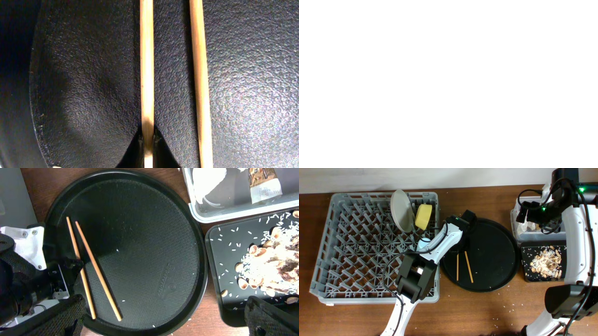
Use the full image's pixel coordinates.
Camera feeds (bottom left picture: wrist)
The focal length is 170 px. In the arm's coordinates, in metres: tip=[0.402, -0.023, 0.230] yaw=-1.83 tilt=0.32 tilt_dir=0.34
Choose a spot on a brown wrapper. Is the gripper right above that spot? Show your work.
Brown wrapper: pixel (262, 177)
Spot straight below the gripper: (187, 241)
Gap right in the image: about 0.097 m
Gap up in the image: about 0.098 m
Image right, in the arm's axes = (cos(yaw), sin(yaw)) = (cos(-1.83), sin(-1.83)) = (-0.256, -0.967)
Image up, in the arm's axes = (-sin(yaw), cos(yaw)) = (0.967, -0.256)
Move = gap right * image right + gap up * image up = 0.097 * (-0.256, -0.967) + 0.098 * (0.967, -0.256) = (0.070, -0.119) m
Target = tip + move = (0.402, -0.023) + (0.070, -0.119) = (0.472, -0.142) m
Distance to move = sqrt(0.070^2 + (-0.119)^2) = 0.138 m
Lined up (within 0.02 m)? 0.138 >= 0.02, so no
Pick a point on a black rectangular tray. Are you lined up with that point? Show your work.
Black rectangular tray: pixel (228, 300)
Spot straight below the gripper: (187, 241)
Gap right in the image: about 0.083 m
Gap up in the image: about -0.113 m
Image right, in the arm's axes = (cos(yaw), sin(yaw)) = (cos(-1.83), sin(-1.83)) = (-0.256, -0.967)
Image up, in the arm's axes = (-sin(yaw), cos(yaw)) = (0.967, -0.256)
Move = gap right * image right + gap up * image up = 0.083 * (-0.256, -0.967) + (-0.113) * (0.967, -0.256) = (-0.131, -0.051) m
Target = tip + move = (0.402, -0.023) + (-0.131, -0.051) = (0.271, -0.074) m
Distance to move = sqrt((-0.131)^2 + (-0.051)^2) = 0.141 m
Lined up (within 0.02 m)? 0.141 >= 0.02, so no
